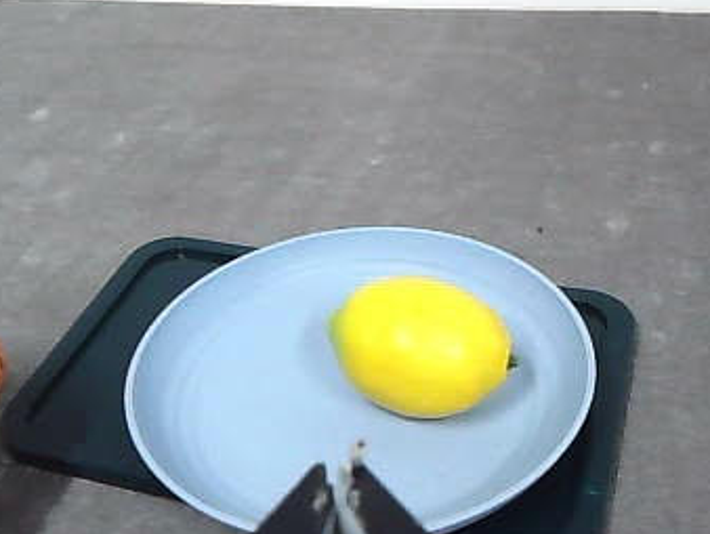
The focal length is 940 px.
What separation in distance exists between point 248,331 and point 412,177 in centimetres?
17.5

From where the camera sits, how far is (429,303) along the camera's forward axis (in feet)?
1.252

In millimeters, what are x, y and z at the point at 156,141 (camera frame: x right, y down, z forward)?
(-135, -85, 647)

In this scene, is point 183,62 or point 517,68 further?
point 183,62

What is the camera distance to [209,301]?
457 mm

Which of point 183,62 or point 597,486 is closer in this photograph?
point 597,486

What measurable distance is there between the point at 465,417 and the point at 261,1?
0.521 metres

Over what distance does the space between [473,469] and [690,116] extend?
33.1cm

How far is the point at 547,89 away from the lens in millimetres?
653

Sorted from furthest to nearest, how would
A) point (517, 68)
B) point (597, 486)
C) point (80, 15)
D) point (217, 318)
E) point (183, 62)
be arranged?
point (80, 15) → point (183, 62) → point (517, 68) → point (217, 318) → point (597, 486)

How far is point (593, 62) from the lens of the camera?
2.226ft

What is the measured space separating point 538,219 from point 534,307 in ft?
0.367

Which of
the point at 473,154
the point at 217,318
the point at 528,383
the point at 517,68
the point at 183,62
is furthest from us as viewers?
the point at 183,62

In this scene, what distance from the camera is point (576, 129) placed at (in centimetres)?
60.8

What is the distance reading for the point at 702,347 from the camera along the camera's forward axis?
441 mm

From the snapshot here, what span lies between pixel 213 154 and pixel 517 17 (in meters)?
0.279

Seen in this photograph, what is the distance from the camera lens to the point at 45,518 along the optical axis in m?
0.394

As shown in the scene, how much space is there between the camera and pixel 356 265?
48.1cm

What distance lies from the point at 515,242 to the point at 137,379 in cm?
22.1

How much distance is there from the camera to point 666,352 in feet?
1.446

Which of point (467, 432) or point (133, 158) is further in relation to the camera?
point (133, 158)

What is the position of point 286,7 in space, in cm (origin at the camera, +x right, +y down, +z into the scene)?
(-5.8, -21.9, 81.0)

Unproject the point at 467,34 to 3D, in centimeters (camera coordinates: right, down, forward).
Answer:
(8.6, -17.7, 73.4)
